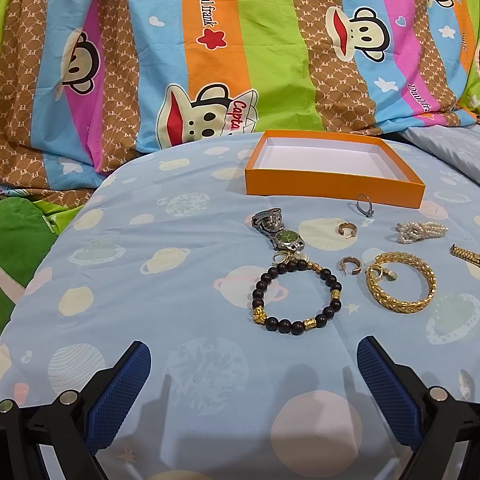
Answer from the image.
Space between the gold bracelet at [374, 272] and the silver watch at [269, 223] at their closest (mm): 57 mm
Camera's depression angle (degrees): 37°
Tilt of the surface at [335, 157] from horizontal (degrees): 1°
